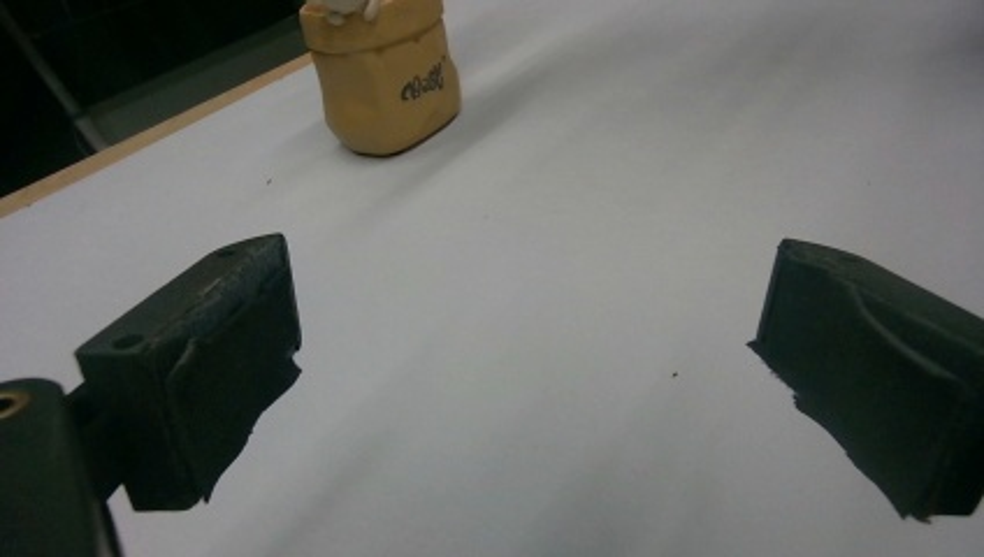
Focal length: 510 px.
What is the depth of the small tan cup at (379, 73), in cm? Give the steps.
Physical size ≈ 7.3 cm
Opposite edges: (321, 86), (448, 58)
Size in pixels = √((448 − 321)² + (86 − 58)²) = 130 px
Distance = focal length × physical size ÷ size in pixels = 510 × 7.3 ÷ 130 = 28.6 cm
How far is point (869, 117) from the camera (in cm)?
25.0
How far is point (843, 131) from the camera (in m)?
0.245
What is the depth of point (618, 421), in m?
0.153
